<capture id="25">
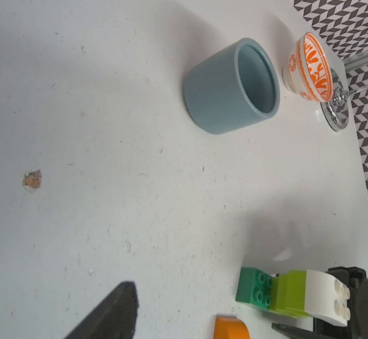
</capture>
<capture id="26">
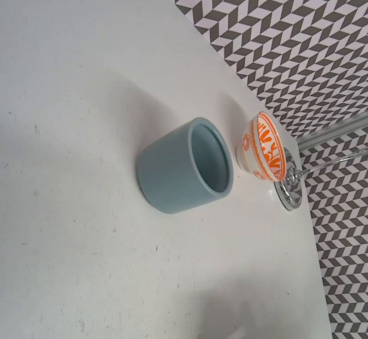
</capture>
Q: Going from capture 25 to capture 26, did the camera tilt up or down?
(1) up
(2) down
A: 1
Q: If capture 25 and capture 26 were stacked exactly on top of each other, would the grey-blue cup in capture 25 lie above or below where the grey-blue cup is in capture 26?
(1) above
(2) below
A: 1
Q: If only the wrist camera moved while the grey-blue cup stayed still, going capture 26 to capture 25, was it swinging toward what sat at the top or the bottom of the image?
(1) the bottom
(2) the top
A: 1
